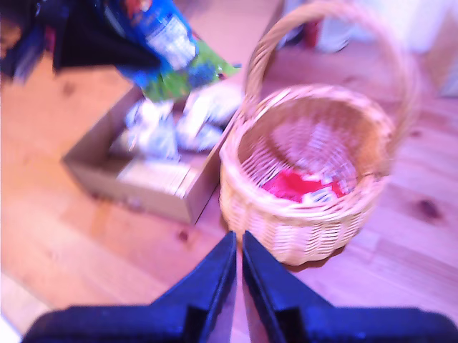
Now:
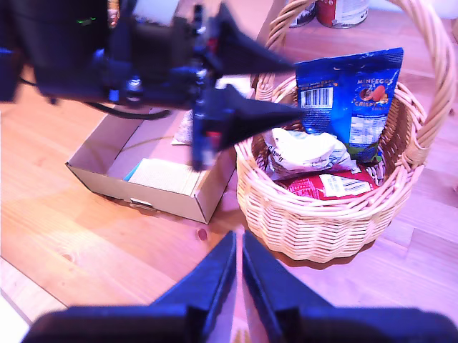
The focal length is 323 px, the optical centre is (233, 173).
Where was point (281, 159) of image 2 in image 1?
moved
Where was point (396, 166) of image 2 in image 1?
[364, 175]
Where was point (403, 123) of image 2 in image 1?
[373, 140]
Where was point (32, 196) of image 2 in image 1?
[15, 193]
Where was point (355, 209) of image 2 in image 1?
[328, 212]
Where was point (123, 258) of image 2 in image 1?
[105, 256]
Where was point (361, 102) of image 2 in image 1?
moved
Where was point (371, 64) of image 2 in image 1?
moved
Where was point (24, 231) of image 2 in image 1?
[5, 226]
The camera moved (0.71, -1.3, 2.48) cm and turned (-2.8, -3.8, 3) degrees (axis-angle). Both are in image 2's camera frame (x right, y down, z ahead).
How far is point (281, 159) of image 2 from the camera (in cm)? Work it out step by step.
Match in image 1: it moved, so can't triangulate
Estimated depth: about 35.3 cm
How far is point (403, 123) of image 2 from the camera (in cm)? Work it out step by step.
Match in image 1: (373, 140)
Lens distortion: small
Without the rotation = (373, 140) rotated by (2.8, 3.8, -3) degrees = (398, 114)
Shift in y = 114 - 123 = -9 px, too small to triangulate
Estimated depth: about 35.9 cm
